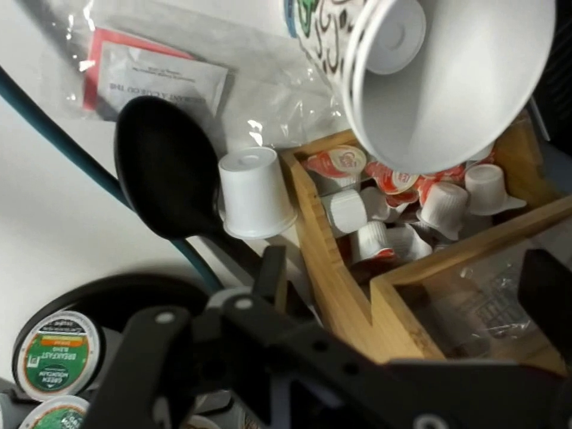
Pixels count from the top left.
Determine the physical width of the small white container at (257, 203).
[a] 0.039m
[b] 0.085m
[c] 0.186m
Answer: [a]
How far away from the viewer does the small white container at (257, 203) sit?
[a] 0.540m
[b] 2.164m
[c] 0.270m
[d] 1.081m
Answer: [c]
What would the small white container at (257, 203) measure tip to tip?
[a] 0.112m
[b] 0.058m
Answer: [b]
